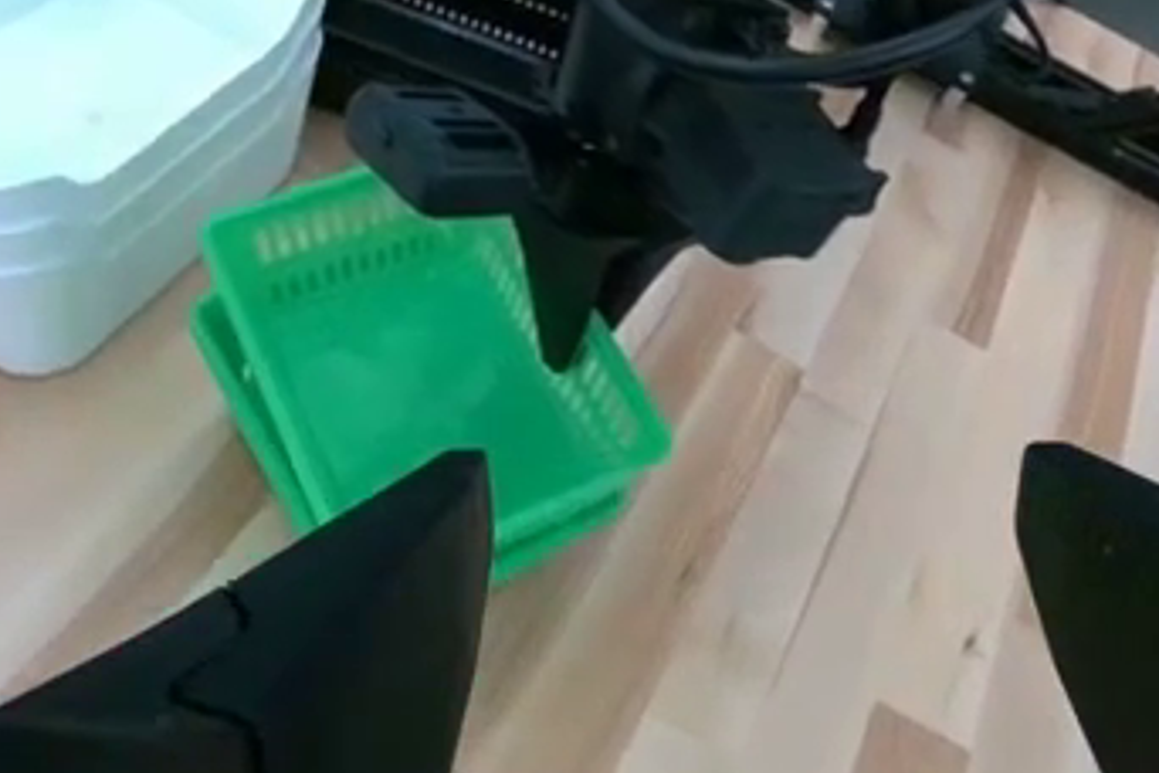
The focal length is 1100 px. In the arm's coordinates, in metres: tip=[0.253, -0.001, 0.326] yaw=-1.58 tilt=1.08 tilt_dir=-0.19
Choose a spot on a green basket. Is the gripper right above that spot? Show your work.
Green basket: pixel (360, 323)
Where the gripper would land: below the image
Offset right in the image: about -0.045 m
Offset up in the image: about 0.248 m
Image right, in the arm's axes = (cos(yaw), sin(yaw)) = (cos(-1.58), sin(-1.58)) = (-0.009, -1.000)
Image up, in the arm's axes = (-sin(yaw), cos(yaw)) = (1.000, -0.009)
Move = offset right * image right + offset up * image up = -0.045 * (-0.009, -1.000) + 0.248 * (1.000, -0.009) = (0.248, 0.043) m
Goal = tip + move = (0.253, -0.001) + (0.248, 0.043) = (0.501, 0.042) m
Distance to move = sqrt(0.248^2 + 0.043^2) = 0.252 m
Lined up (within 0.02 m)? 0.252 >= 0.02, so no
